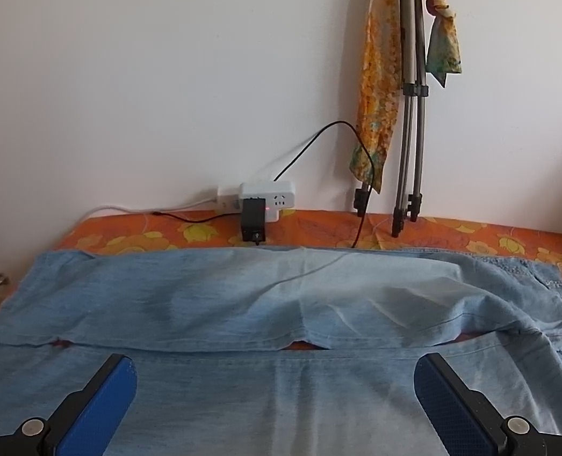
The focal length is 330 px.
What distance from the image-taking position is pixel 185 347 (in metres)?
0.32

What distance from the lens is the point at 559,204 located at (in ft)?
1.89

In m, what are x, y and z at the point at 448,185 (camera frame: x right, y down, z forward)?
(0.329, -0.090, 0.593)

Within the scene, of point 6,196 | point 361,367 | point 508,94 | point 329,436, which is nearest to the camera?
point 329,436

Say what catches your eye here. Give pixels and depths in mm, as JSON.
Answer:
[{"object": "pants", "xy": [282, 419], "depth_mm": 253}]

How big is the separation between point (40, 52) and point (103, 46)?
0.565ft

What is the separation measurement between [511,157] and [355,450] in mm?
624

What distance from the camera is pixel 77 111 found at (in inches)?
22.01

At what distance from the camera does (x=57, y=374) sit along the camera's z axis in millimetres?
274

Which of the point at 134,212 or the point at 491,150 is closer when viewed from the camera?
the point at 491,150

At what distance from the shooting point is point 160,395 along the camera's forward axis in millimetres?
270

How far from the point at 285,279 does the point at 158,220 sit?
1.042 feet

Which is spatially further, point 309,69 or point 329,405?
point 309,69

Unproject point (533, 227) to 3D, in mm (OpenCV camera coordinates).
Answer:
(588, -17, 609)

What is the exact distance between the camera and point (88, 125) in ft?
1.88

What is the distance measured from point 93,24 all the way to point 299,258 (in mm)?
583

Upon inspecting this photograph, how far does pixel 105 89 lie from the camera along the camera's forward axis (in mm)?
539

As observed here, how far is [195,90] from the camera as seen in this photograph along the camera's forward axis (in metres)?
0.54
